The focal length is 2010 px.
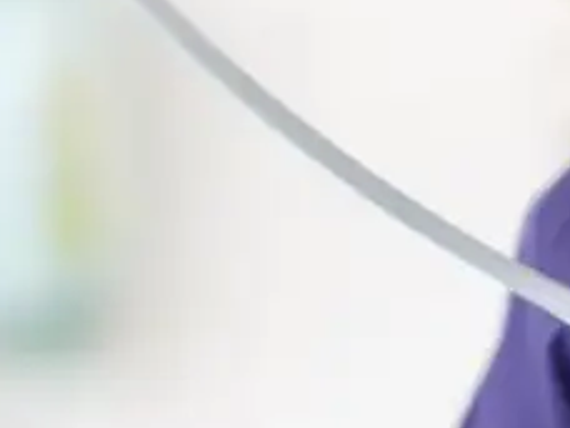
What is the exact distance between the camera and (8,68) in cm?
168

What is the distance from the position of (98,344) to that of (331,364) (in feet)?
0.63

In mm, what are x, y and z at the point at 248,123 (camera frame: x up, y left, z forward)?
(73, 29, 1670)

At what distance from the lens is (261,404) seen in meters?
1.68

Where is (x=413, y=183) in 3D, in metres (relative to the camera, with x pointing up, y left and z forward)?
(0.02, -0.11, 1.64)

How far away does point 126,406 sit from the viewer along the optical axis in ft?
5.53

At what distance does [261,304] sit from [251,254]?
0.04m

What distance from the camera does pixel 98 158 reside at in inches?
65.8

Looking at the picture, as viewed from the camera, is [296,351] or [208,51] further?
[296,351]

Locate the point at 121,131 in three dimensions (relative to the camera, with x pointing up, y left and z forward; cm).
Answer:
(7, 13, 168)

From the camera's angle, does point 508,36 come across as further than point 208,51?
Yes

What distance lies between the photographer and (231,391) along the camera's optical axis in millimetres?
1680

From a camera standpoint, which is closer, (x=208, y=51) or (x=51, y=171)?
(x=208, y=51)

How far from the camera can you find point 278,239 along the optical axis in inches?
65.9

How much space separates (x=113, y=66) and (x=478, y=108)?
30 cm

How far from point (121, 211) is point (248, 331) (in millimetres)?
143

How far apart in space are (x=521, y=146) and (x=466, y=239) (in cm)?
53

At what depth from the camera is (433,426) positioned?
5.48 ft

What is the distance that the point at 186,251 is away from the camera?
1680 mm

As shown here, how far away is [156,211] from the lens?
5.51ft

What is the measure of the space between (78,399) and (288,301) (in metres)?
0.19
